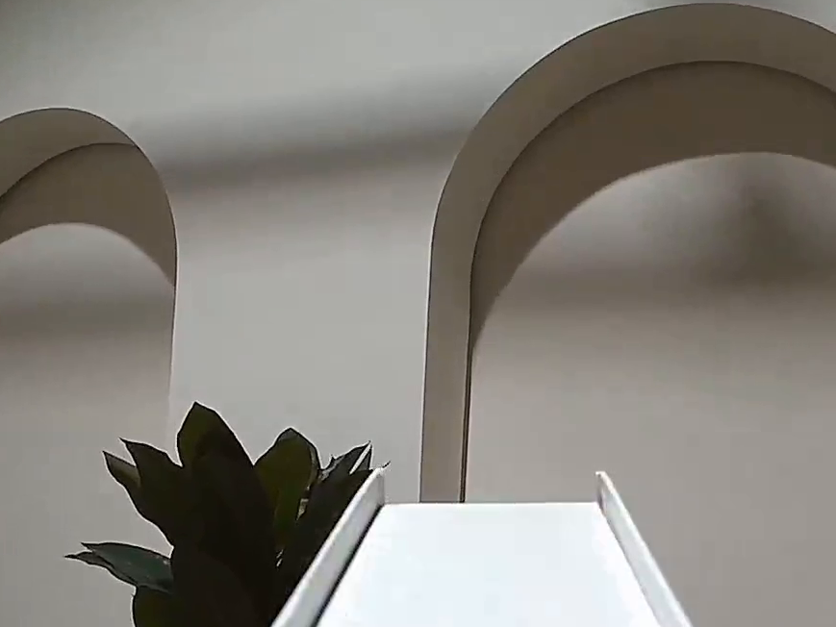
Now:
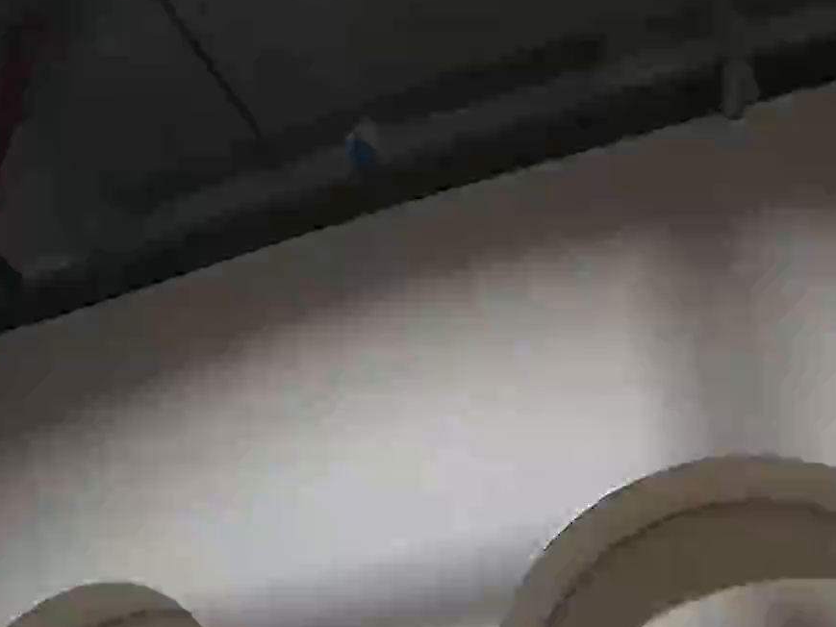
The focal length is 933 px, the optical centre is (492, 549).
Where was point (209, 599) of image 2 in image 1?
[154, 128]
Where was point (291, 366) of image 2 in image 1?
out of view
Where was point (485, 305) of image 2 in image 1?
out of view
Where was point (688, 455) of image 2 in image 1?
out of view
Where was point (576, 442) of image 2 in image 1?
out of view
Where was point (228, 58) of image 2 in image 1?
out of view
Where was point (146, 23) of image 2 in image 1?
out of view
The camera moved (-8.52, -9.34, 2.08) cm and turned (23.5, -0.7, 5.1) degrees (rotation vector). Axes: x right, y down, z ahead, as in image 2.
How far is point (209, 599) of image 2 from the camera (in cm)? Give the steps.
Same point in image 1: (154, 128)
Lens distortion: too large to triangulate
Depth: about 182.8 cm
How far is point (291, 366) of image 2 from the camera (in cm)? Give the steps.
Same point in image 1: out of view, so can't triangulate
Depth: about 200.6 cm
